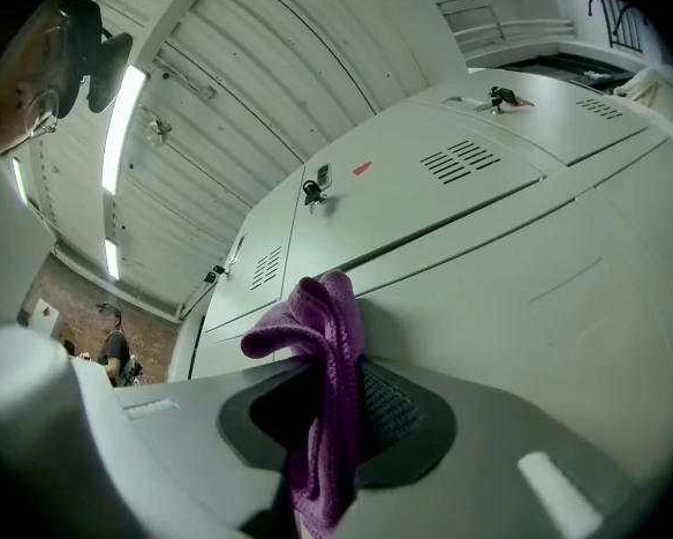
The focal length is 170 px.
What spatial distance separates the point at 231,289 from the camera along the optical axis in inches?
13.00

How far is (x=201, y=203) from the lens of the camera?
5.191 ft

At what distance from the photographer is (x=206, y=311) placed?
10.183 ft

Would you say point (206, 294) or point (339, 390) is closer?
point (339, 390)

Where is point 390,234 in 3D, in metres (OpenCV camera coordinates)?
(0.048, -0.031, 0.149)

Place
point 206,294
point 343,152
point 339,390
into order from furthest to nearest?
point 206,294, point 343,152, point 339,390

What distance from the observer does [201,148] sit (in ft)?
3.735

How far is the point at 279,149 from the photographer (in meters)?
1.297

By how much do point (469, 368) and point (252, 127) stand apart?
175.6 centimetres

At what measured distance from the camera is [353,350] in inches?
3.85

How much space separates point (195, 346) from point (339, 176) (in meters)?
4.193

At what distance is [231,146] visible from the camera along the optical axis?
46.98 inches

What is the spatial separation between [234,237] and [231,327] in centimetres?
216.6

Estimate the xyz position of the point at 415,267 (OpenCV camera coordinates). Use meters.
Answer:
(0.059, -0.002, 0.123)

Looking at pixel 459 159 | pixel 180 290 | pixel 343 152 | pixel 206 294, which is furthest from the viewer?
pixel 180 290

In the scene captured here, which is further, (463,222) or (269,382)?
(463,222)

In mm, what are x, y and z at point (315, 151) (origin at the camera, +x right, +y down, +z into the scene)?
(-191, -1020, 1346)

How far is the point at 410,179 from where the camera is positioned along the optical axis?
0.553 ft

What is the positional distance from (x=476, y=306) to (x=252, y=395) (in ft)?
0.403

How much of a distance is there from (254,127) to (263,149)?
0.202 meters

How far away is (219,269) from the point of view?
36.9 centimetres

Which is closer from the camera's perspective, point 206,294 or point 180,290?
point 206,294

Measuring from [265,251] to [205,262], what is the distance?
277.9 cm
